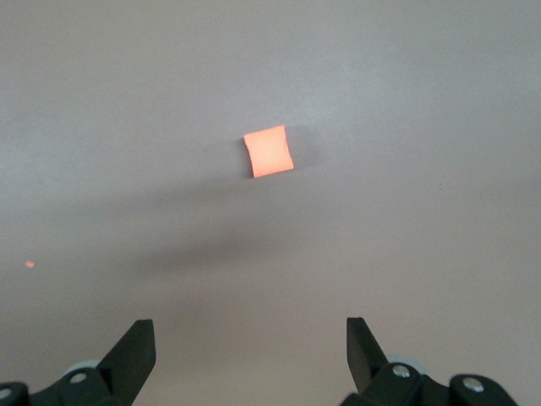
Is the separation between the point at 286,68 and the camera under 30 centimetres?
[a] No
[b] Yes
a
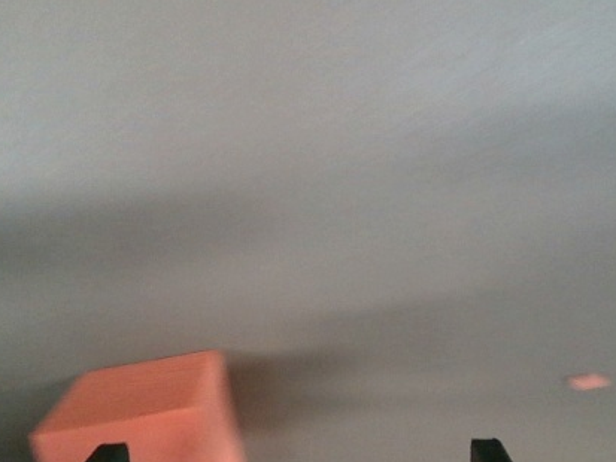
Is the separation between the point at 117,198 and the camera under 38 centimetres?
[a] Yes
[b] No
a
